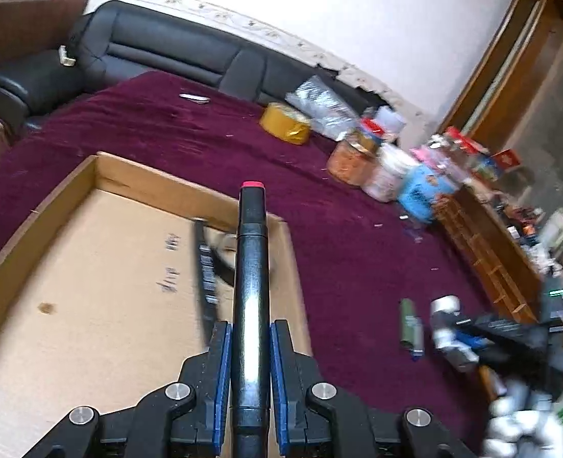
Operator: What's the camera depth reading for the surface at (398, 281)?
Robot: 17.0 in
Operator: Can you tell if the surface at (171, 325) is closer to the camera than the surface at (373, 164)?
Robot: yep
Operator: In three-dimensional space, how far apart are the surface at (347, 212) and the surface at (398, 281)?
Robot: 5.7 in
Operator: Who's closer to the camera, the surface at (334, 293) or the surface at (500, 253)?
Robot: the surface at (334, 293)
Operator: Is the surface at (248, 103) more in the foreground than the surface at (347, 212)?
Robot: nope
